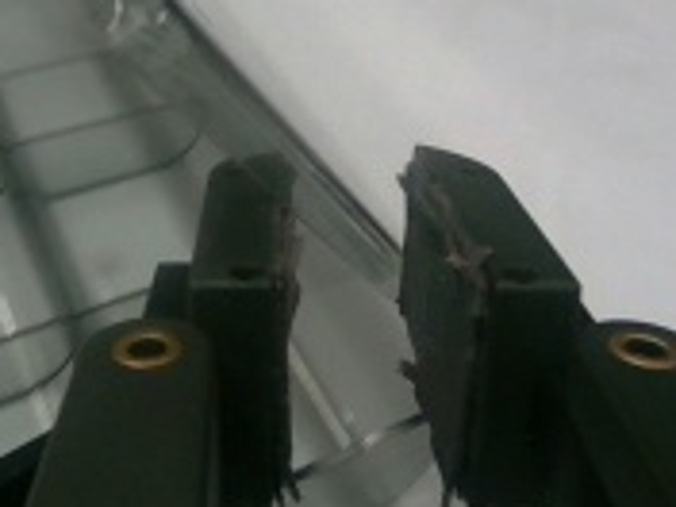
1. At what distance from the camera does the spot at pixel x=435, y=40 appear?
31.9 centimeters.
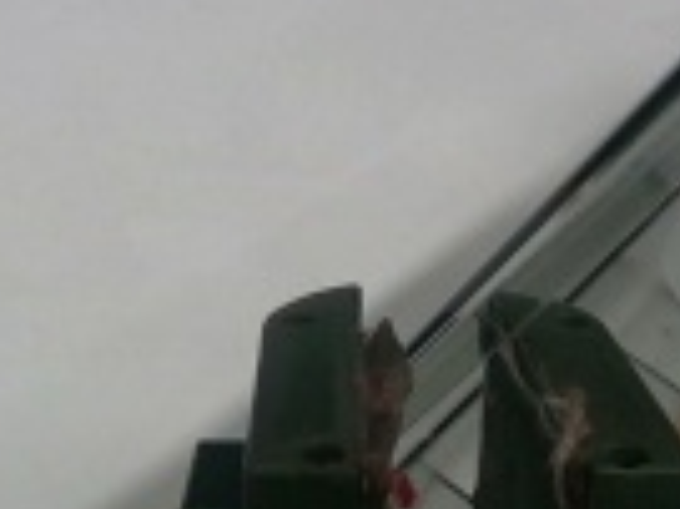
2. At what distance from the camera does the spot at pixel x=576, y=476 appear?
7.8 centimeters.
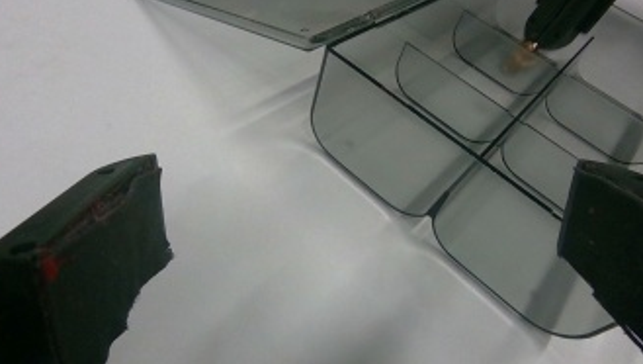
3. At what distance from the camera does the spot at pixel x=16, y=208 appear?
13.2 centimeters.
